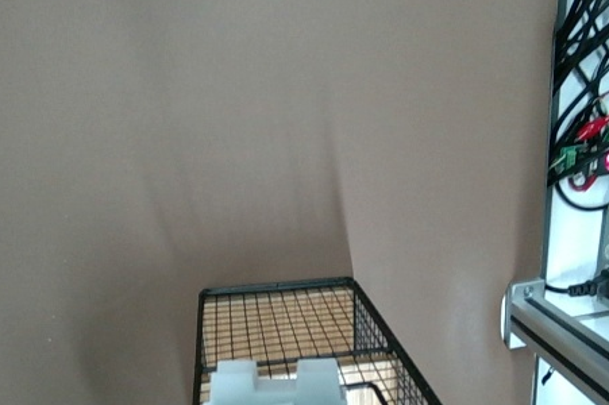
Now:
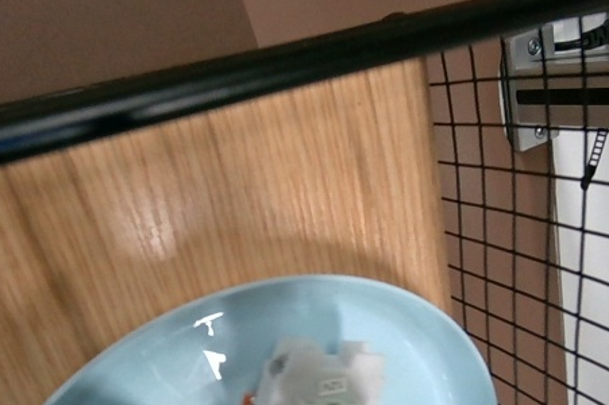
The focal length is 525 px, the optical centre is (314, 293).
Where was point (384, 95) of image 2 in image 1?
[375, 379]
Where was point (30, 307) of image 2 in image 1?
out of view
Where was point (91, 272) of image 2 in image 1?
out of view
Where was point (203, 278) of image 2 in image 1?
out of view
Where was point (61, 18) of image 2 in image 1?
[257, 255]
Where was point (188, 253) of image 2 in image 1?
out of view
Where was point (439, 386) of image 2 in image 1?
out of view
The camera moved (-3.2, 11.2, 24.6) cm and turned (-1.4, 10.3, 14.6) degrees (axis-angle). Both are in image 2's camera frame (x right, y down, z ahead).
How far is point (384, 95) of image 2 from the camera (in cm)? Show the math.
In image 1: (375, 379)
Lens distortion: small
Without the rotation = (375, 379) rotated by (1.4, -10.3, -14.6) degrees = (299, 359)
Shift in y = 359 - 95 = 264 px
Pixels from centre = 359 - 293 = 66 px
Depth = (focal length * move down - pixels from centre * move ahead) / shift = (525 * 11.2 - 66 * 24.6) / 264 = (5880 - 1623.6) / 264 = 4256.4 / 264 = 16.1 cm
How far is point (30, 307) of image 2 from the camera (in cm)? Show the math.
In image 1: out of view, so can't triangulate
Depth ~ 13.5 cm
